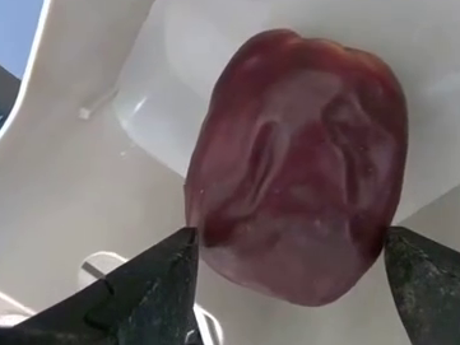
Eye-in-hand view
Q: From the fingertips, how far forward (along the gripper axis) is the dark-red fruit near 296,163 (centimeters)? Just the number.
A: 0.8
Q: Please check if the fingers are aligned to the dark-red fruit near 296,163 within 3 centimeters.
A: Yes
